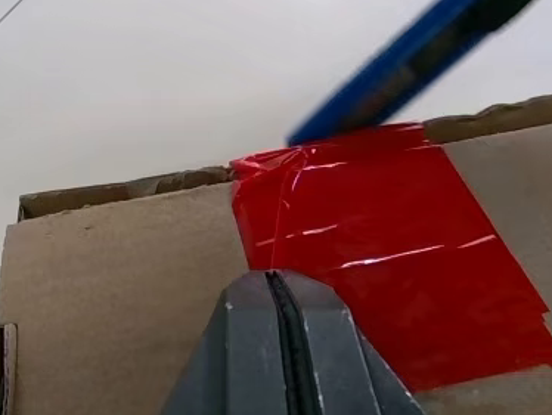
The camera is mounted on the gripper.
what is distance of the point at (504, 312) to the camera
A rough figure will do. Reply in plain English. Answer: The point at (504, 312) is at a depth of 10 centimeters.
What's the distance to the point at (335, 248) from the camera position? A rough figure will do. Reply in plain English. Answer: The depth of the point at (335, 248) is 11 centimeters.
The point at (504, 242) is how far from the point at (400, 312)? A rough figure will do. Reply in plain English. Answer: In the real scene, the point at (400, 312) and the point at (504, 242) are separated by 3 centimeters, point to point.
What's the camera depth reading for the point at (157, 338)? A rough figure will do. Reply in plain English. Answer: In camera coordinates, the point at (157, 338) has a depth of 10 centimeters.
